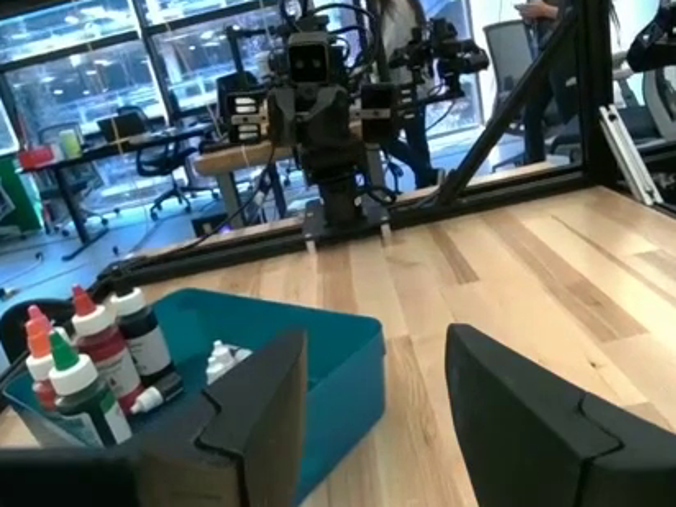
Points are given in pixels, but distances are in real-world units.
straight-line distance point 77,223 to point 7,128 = 3.6ft
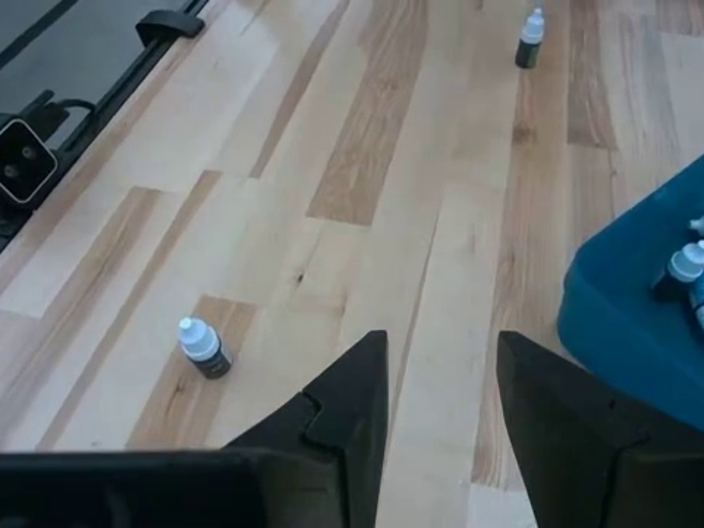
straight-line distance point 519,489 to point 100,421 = 0.7ft
